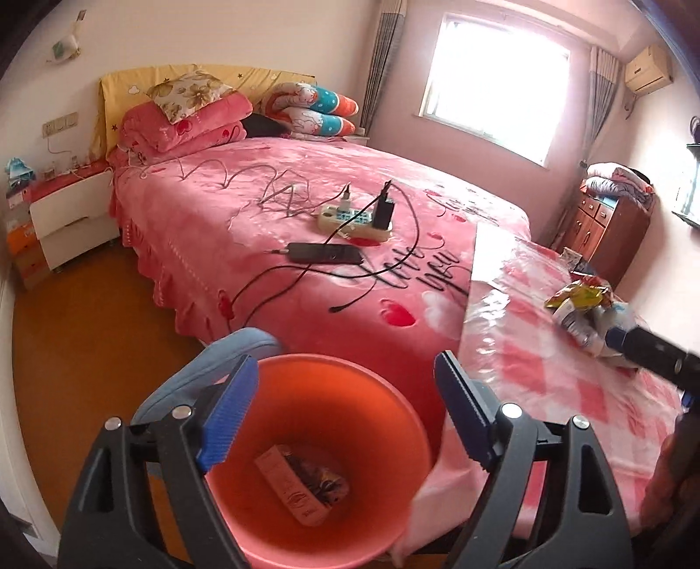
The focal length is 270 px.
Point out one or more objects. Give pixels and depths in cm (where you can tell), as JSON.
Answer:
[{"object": "orange-pink bin", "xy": [394, 416], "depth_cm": 24.9}, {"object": "wooden cabinet", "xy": [600, 228]}, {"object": "pink checked cloth", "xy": [547, 385], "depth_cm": 19.3}, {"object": "phone", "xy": [326, 254], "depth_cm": 49.3}, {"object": "power strip", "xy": [355, 219], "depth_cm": 60.7}, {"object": "dark wrapper", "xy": [302, 486], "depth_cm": 24.6}]

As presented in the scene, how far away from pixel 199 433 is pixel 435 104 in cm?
315.1

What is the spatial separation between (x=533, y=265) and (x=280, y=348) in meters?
0.475

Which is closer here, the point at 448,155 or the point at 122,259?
the point at 122,259

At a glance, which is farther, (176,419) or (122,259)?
(122,259)

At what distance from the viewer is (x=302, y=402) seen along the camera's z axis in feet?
0.922

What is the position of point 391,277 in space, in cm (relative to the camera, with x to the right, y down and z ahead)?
(7.8, -1.5, 46.3)

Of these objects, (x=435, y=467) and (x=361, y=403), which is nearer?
(x=435, y=467)

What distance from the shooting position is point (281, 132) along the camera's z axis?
1.623 meters

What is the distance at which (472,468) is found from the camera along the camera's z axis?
13.1 cm

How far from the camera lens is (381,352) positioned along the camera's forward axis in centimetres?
33.3

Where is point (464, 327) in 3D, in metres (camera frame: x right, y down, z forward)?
(0.129, 0.046, 0.269)

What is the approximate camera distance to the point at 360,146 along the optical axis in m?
1.909

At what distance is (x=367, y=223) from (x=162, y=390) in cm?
51.5

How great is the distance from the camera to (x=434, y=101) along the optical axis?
2.272 metres

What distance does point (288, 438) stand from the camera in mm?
296

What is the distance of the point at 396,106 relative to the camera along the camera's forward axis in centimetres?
244.8

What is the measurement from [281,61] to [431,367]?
8.237 ft
